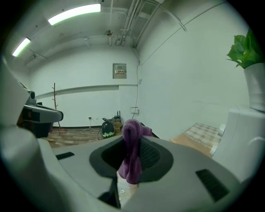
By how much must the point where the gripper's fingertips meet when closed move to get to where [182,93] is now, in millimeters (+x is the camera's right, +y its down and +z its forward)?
(733, -219, 657)

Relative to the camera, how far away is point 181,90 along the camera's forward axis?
30.07 inches

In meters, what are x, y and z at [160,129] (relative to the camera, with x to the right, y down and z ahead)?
(0.623, 0.533, 1.282)

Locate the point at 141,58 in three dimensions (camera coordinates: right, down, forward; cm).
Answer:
(32.1, -156.1, 178.0)

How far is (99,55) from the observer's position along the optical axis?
5.476 ft

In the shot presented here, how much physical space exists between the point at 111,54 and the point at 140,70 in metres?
1.169

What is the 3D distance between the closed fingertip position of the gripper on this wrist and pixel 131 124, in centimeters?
3.0

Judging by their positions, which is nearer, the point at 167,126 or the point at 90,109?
the point at 167,126

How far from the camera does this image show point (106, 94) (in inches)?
78.53

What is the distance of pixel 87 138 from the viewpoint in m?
1.361

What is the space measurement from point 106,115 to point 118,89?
1.023 m

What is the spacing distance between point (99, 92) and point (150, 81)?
1616 millimetres

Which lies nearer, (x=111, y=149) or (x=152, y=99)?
(x=111, y=149)

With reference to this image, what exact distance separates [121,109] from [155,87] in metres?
1.299

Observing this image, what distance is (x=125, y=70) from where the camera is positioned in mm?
1973

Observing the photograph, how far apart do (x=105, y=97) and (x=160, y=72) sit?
1.774 m

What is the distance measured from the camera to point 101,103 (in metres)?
1.982

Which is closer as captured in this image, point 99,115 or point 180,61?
point 180,61

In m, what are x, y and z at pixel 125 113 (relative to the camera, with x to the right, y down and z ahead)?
(-0.224, 0.296, 2.147)

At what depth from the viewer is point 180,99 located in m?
0.794

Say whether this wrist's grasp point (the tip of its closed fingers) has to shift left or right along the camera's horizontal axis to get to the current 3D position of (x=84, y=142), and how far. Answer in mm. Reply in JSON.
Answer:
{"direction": "left", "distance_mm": 1173}

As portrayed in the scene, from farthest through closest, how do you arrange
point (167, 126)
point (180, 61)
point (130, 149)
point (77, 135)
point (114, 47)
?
point (114, 47)
point (77, 135)
point (167, 126)
point (180, 61)
point (130, 149)

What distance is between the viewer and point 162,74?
43.22 inches

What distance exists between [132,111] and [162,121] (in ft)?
3.830

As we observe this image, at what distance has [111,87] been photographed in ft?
6.583

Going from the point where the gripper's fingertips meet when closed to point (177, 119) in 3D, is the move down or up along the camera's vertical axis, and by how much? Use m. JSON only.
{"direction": "down", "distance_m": 0.177}

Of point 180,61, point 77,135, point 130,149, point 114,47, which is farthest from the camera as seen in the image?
point 114,47
